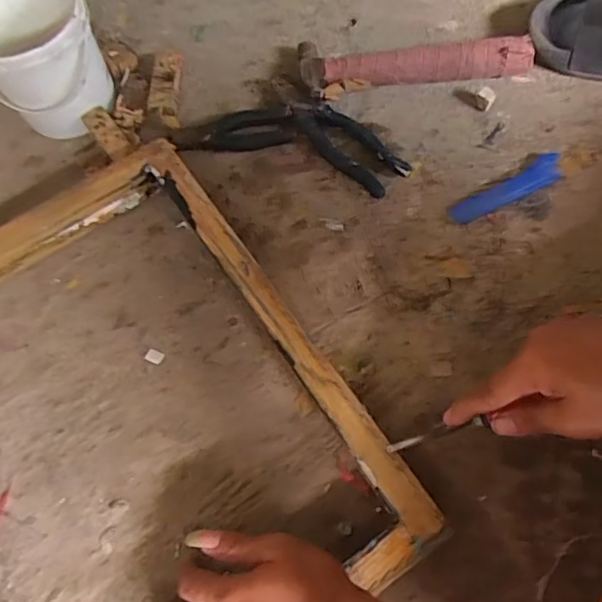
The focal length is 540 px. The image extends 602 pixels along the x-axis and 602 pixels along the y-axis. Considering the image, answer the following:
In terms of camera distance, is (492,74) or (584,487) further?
(492,74)

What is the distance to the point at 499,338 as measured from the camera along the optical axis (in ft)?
1.65

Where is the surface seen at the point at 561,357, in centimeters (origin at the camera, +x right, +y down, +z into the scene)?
(17.2, 3.7, 35.5)

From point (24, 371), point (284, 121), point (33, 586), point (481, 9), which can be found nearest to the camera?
point (33, 586)

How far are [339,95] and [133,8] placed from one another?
289mm

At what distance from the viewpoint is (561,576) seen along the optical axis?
1.412ft

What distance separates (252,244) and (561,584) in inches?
15.88

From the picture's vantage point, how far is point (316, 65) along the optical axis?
0.60 metres

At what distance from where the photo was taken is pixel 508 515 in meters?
0.45

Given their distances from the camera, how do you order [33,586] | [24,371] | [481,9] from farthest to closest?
[481,9] → [24,371] → [33,586]

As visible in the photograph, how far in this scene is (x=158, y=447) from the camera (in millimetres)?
481

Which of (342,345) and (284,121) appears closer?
(342,345)

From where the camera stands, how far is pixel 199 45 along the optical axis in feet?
2.12

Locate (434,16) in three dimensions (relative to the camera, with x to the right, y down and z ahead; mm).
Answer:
(163, -347, 656)

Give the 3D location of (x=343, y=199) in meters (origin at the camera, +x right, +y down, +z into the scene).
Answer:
(0.044, -0.107, 0.566)

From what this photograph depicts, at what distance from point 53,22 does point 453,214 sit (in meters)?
0.46

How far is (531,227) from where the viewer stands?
21.56 inches

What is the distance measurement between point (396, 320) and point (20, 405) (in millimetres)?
360

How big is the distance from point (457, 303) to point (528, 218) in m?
0.12

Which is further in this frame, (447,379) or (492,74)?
(492,74)

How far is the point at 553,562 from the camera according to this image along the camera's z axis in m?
0.43

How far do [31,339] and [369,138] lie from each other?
398mm

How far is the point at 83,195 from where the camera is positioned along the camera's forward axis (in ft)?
1.70
